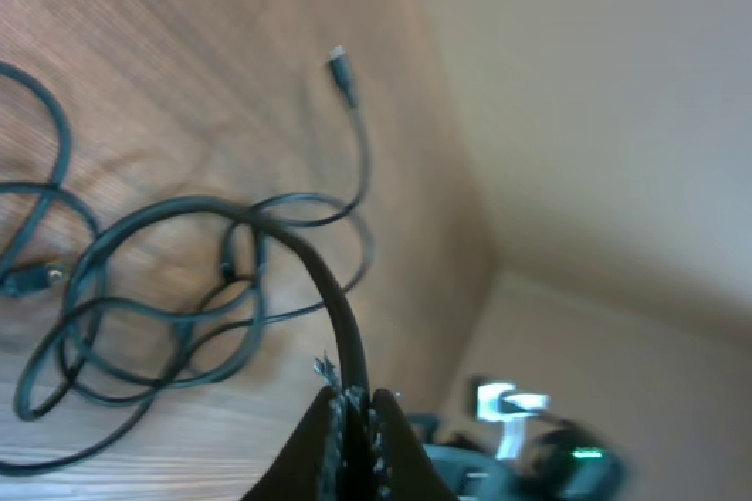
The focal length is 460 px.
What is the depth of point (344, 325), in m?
0.111
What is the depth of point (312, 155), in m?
0.425
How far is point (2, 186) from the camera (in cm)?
23.0
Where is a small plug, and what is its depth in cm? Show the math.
Location: (341, 73)
Edge pixels: (333, 49), (353, 108)
Apparent size = √((353 - 333)² + (108 - 49)²) = 62 px
True size ≈ 6.0 cm
Distance from the camera = focal length · true size / apparent size = 460 · 6.0 / 62 = 44.5 cm
